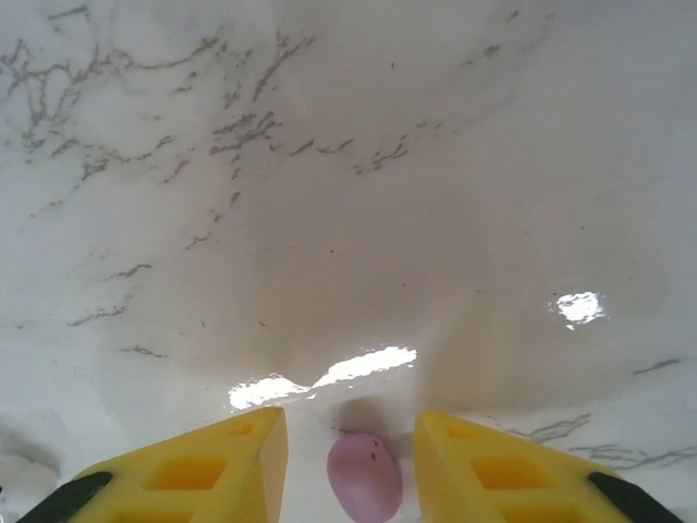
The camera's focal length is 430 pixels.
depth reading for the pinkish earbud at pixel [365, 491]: 4 inches.
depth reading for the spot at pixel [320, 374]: 4 inches.
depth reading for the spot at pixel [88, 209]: 4 inches.
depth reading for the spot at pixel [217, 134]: 3 inches.
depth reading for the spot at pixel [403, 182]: 3 inches.
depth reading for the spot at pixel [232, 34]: 3 inches.
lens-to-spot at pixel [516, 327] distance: 3 inches.
